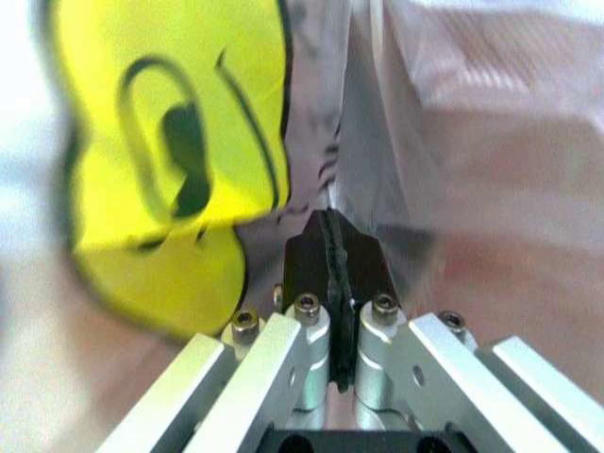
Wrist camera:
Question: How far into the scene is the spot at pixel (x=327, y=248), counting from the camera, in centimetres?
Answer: Somewhere near 11.6 centimetres.

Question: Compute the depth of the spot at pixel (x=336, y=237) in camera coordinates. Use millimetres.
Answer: Close to 122 millimetres.

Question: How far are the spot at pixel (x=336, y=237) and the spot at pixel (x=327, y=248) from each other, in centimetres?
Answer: Estimated: 0.7 centimetres.

